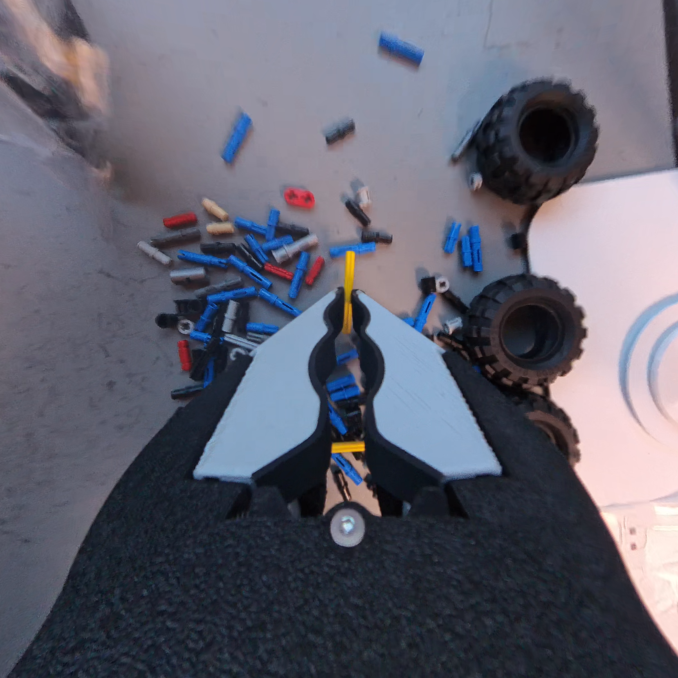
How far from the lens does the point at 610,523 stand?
17.6cm

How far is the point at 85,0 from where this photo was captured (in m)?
0.150

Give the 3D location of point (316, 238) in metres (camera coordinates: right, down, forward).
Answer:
(-0.011, -0.052, 0.160)

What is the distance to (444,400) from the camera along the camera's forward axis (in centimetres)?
8.0

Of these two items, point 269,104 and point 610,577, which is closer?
point 610,577

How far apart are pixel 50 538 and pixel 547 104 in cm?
32.4

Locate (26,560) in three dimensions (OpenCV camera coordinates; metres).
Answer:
(-0.156, 0.110, 0.172)

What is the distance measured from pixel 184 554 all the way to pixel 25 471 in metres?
0.180

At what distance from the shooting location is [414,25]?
6.12 inches

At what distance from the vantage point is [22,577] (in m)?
0.172

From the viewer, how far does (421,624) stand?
43 millimetres

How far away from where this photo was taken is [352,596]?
0.046 meters

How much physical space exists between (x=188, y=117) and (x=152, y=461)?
0.167m

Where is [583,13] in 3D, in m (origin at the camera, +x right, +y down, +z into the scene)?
(0.134, -0.177, 0.157)

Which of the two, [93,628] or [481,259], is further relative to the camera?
[481,259]

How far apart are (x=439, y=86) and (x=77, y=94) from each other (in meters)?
0.163

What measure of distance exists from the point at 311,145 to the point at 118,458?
19.0cm

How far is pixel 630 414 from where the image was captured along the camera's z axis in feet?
0.567

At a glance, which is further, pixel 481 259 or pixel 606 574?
pixel 481 259

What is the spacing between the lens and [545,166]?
0.139 metres

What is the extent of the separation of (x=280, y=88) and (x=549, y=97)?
0.130m
